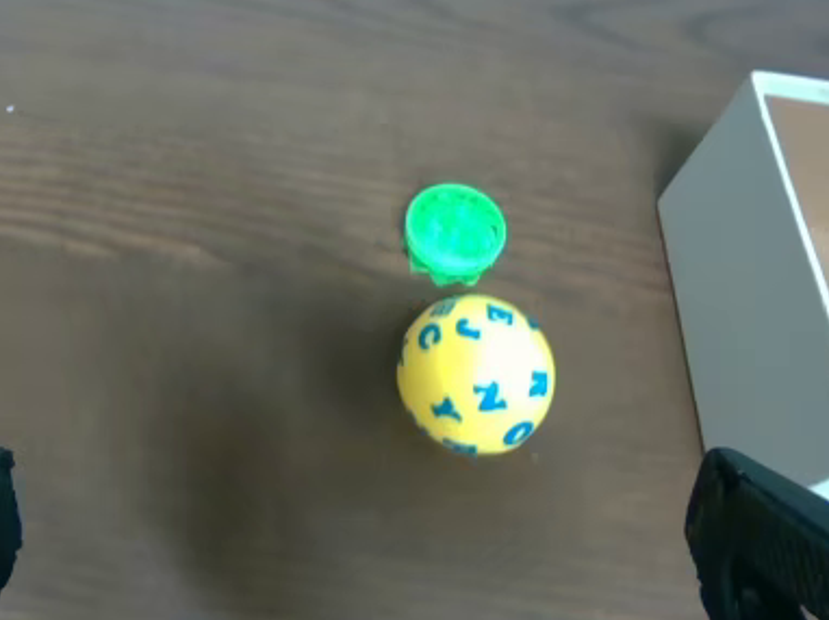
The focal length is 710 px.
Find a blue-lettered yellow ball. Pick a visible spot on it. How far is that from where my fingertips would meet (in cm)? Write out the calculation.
Where the fingertips would meet: at (336, 487), depth ~ 9.5 cm
Blue-lettered yellow ball: at (476, 367), depth ~ 27.3 cm
Forward = object depth - fingertip depth = 27.3 - 9.5 = 17.8 cm
Right of the fingertips ~ 5.2 cm
Down from the fingertips ~ 1.6 cm
Straight-line distance = sqrt(forward**2 + right**2 + down**2) = sqrt(17.8**2 + 5.2**2 + 1.6**2) = 18.6 cm
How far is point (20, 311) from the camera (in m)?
0.337
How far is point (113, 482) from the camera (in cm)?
29.6
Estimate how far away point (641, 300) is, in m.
0.372
